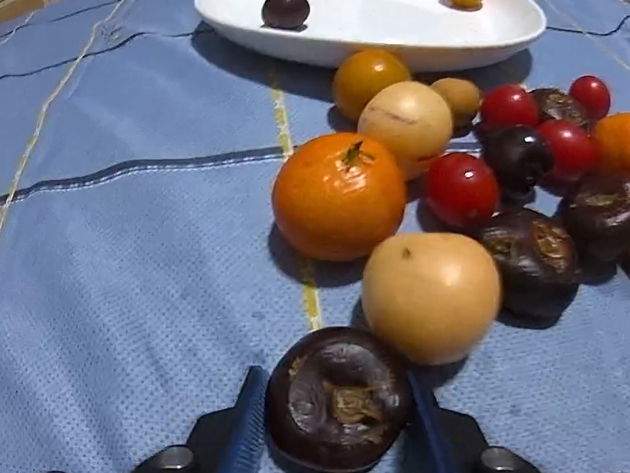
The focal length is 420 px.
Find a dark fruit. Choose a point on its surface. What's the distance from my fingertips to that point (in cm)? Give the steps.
Where the fingertips would meet: pixel (333, 386), depth ≈ 13.1 cm
Dark fruit: pixel (339, 401), depth ≈ 10.5 cm
Forward = object depth − fingertip depth = 10.5 − 13.1 = -2.6 cm
Right of the fingertips ≈ 0.2 cm
Down from the fingertips ≈ -0.3 cm
Straight-line distance = √(forward² + right² + down²) = √((-2.6)² + 0.2² + (-0.3)²) = 2.6 cm
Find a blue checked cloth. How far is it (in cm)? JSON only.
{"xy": [120, 296], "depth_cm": 14.2}
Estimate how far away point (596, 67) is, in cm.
26.6
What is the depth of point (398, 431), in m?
0.105
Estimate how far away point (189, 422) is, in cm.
11.8
